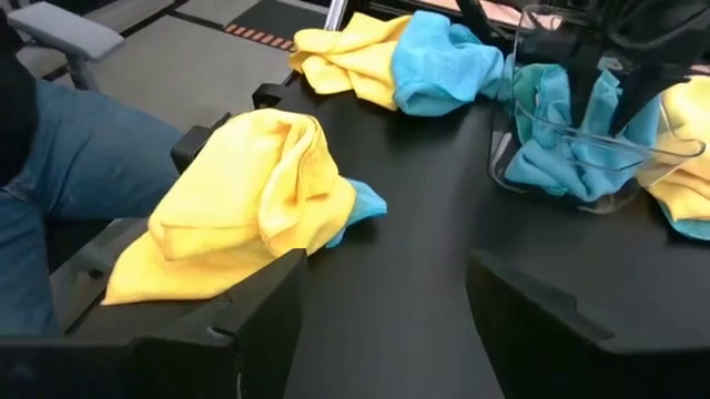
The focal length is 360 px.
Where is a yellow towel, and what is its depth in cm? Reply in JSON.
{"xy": [257, 203], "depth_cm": 28.1}
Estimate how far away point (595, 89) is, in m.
0.38
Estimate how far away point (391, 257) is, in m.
0.35
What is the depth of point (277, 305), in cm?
7.5
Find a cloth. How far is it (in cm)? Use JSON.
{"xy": [447, 68], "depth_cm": 46.0}
